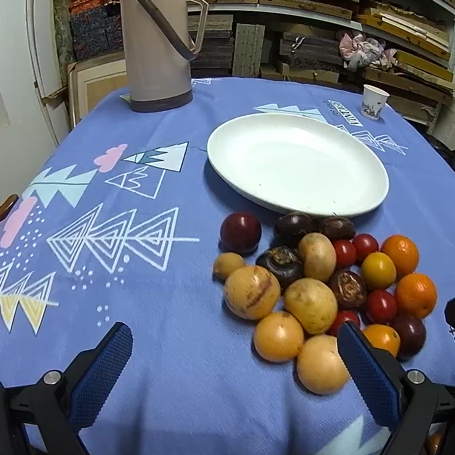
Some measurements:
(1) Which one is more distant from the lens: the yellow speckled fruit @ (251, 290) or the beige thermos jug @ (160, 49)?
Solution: beige thermos jug
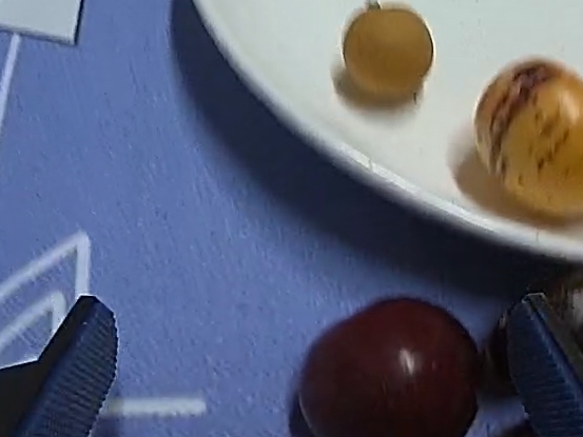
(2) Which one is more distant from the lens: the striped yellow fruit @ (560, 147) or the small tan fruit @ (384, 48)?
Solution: small tan fruit
